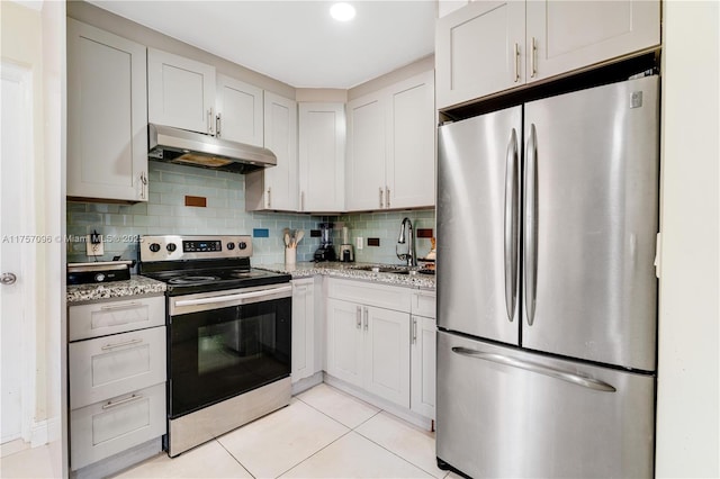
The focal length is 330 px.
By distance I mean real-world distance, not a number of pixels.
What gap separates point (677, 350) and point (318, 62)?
2.52m

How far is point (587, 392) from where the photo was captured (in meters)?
1.26

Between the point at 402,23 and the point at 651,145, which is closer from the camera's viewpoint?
the point at 651,145

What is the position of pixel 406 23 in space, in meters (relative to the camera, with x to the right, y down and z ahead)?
(0.28, -1.29, 1.98)

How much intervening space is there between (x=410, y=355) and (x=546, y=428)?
2.74 ft

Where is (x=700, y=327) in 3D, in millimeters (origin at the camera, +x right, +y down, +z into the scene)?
(531, 138, 520)

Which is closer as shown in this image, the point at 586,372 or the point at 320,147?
the point at 586,372

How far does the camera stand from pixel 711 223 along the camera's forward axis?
1.65 feet

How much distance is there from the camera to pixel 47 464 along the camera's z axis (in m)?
1.76

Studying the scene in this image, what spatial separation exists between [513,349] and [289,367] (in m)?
1.51

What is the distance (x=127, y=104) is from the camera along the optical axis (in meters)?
1.94

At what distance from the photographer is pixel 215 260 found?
250 centimetres

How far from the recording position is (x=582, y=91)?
125cm

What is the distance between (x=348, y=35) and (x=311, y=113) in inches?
33.0

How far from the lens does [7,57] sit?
5.92 ft

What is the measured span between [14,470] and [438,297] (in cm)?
235

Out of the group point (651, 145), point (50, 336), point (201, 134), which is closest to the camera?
point (651, 145)

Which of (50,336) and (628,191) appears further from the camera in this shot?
(50,336)

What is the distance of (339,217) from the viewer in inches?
131

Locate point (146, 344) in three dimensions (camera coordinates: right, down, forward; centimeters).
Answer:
(-110, 54, 172)

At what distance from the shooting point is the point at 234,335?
2012 millimetres

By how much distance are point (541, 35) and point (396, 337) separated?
174 centimetres

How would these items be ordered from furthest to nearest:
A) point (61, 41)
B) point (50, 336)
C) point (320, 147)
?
1. point (320, 147)
2. point (50, 336)
3. point (61, 41)
